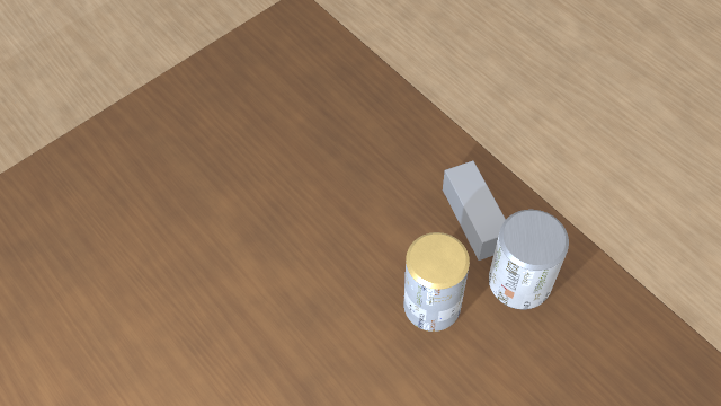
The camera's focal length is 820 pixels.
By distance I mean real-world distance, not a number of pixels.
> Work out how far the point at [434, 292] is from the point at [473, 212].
16 centimeters
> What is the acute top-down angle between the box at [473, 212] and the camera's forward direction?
18 degrees
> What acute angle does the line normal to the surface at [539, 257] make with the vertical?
0 degrees
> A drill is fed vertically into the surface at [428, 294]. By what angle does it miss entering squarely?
90 degrees
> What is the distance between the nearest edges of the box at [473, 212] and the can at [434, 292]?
5 centimeters
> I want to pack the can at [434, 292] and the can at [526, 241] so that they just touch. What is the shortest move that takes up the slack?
4 centimeters
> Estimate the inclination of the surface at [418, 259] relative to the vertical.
90 degrees
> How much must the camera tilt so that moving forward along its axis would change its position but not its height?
59 degrees
